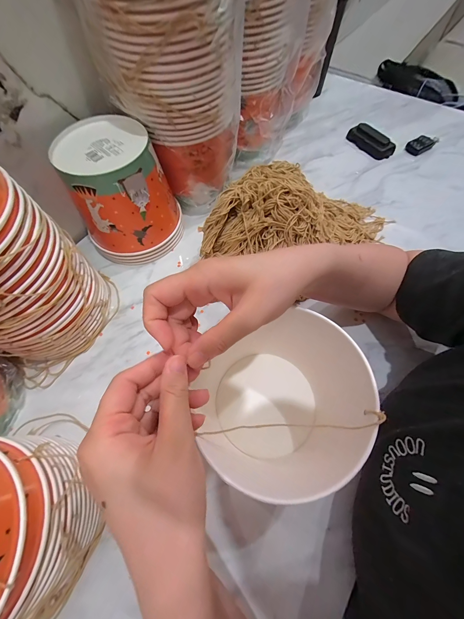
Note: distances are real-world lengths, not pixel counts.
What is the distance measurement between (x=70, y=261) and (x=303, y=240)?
1.001ft

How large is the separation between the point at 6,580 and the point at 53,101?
0.506 metres

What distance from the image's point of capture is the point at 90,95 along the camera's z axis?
0.364 meters

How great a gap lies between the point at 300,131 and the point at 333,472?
0.681 metres

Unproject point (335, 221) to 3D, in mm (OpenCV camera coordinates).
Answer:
(173, -146, 422)

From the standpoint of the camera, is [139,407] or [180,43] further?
[180,43]

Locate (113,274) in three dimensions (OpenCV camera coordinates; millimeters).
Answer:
(-205, -60, 435)

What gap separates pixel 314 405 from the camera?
32.7 cm

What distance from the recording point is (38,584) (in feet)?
0.698

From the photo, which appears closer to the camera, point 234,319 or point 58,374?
point 234,319

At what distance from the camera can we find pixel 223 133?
1.254 feet

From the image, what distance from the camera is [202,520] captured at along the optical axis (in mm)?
145

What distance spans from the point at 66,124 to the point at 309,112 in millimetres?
548

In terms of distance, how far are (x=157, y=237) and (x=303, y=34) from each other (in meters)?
0.431

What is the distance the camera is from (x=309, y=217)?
35.0 cm

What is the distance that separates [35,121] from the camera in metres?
0.336

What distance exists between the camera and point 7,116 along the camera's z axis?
1.023ft

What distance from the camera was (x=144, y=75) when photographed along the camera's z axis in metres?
0.304

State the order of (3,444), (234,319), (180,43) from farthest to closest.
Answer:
1. (180,43)
2. (3,444)
3. (234,319)

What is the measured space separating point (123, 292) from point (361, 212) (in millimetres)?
458

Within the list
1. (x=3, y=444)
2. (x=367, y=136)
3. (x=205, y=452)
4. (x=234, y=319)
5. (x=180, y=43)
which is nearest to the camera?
(x=234, y=319)

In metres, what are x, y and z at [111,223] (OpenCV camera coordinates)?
(-0.175, -0.125, 0.368)

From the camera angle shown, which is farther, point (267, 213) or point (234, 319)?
point (267, 213)
